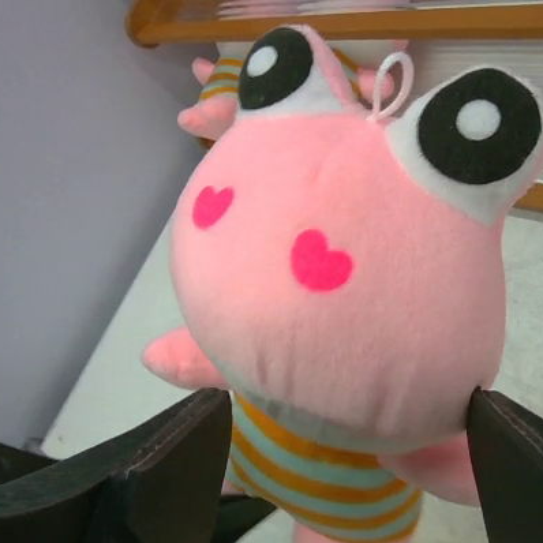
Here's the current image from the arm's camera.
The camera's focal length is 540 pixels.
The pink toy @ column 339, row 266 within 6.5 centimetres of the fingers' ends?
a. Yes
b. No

a.

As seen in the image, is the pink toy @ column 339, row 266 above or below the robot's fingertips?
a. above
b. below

a.

